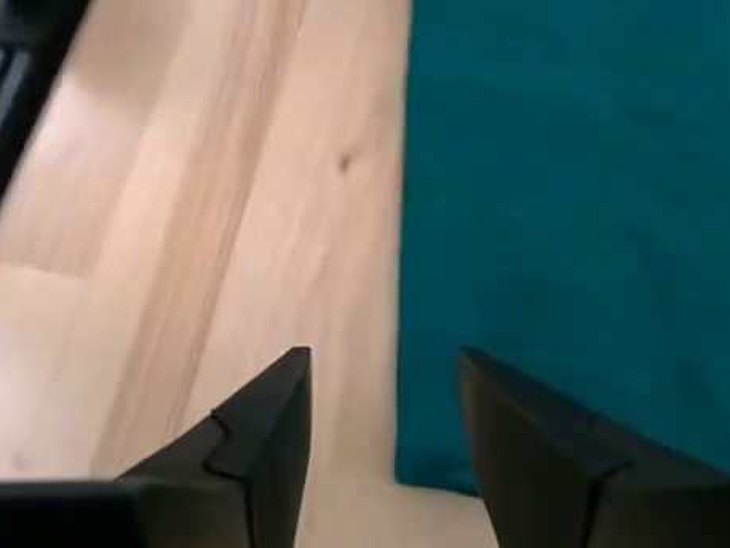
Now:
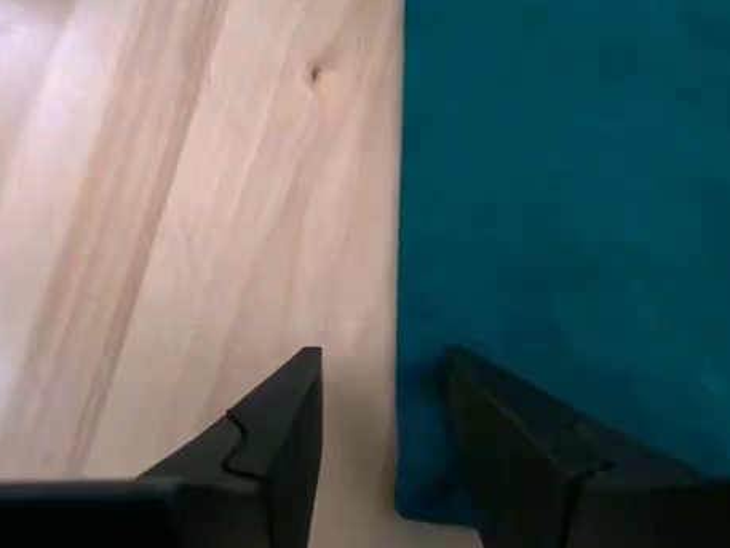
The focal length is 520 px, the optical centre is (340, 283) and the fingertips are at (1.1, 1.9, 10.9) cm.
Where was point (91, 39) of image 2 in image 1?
[168, 138]
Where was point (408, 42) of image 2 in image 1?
[408, 129]
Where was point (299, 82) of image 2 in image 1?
[332, 171]
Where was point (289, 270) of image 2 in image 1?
[325, 316]
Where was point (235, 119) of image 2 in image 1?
[282, 200]
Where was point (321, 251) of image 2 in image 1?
[350, 300]
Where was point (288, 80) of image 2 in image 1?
[323, 170]
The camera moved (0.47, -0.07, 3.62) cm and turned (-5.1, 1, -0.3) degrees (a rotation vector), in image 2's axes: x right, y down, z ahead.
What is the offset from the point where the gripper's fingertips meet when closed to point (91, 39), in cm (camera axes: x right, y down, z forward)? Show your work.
In image 1: (168, 138)
Lens distortion: small
With the camera's turn undone = (168, 138) rotated by (5.1, -1, 0.3) degrees = (153, 85)
Shift in x = 153 - 91 = 62 px
Pixels from centre = 153 - 340 = -187 px
Depth = (focal length * move right - pixels from centre * move ahead) / shift = (520 * 0.47 - (-187) * 3.62) / 62 = (244.4 - (-676.94)) / 62 = 921.34 / 62 = 14.9 cm
Right of the camera = (x - centre x) * depth / focal length = (91 - 340) * 14.9 / 520 = -7.1 cm
Down from the camera = (y - centre y) * depth / focal length = (39 - 283) * 14.9 / 520 = -7.0 cm
Offset = (right, down, depth) - fingertips = (-7.1, -7.0, 14.9) - (1.1, 1.9, 10.9) = (-8.2, -8.9, 4.0) cm
Between the fingers? no
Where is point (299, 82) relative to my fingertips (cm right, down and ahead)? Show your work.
In image 1: (332, 171)
Lens distortion: small
With the camera's turn undone = (332, 171) rotated by (5.1, -1, 0.3) degrees = (323, 121)
Shift in y = 121 - 82 = 39 px
Pixels from centre = 121 - 283 = -162 px
Depth = (focal length * move down - pixels from centre * move ahead) / shift = (520 * (-0.07) - (-162) * 3.62) / 39 = (-36.4 - (-586.44)) / 39 = 550.04 / 39 = 14.1 cm
Right of the camera = (x - centre x) * depth / focal length = (299 - 340) * 14.1 / 520 = -1.1 cm
Down from the camera = (y - centre y) * depth / focal length = (82 - 283) * 14.1 / 520 = -5.5 cm
Offset = (right, down, depth) - fingertips = (-1.1, -5.5, 14.1) - (1.1, 1.9, 10.9) = (-2.2, -7.4, 3.2) cm
Between the fingers? no
